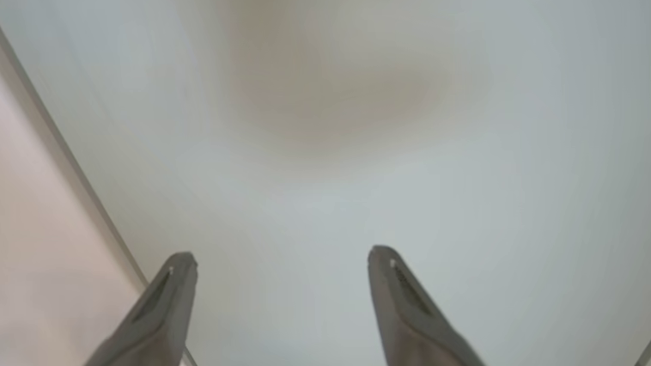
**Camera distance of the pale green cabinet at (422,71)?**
220 mm

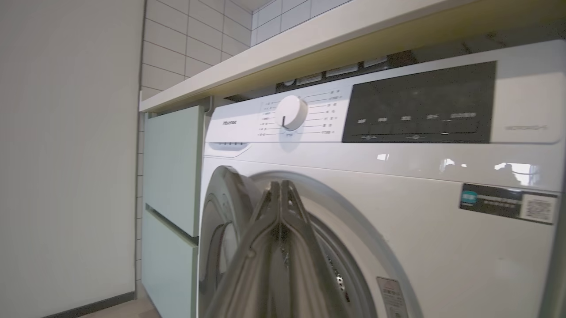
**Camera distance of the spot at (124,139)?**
954 mm

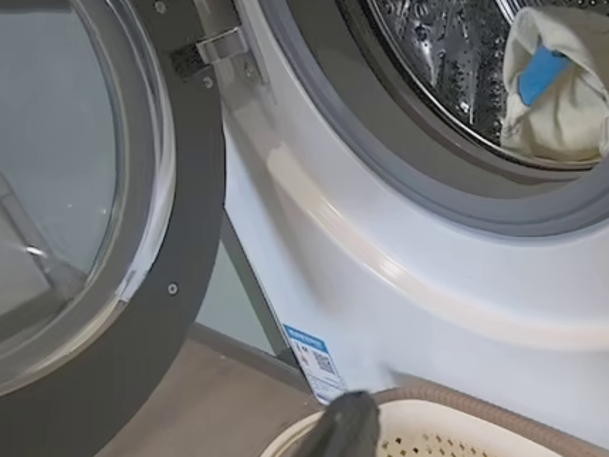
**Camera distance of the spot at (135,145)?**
543 mm

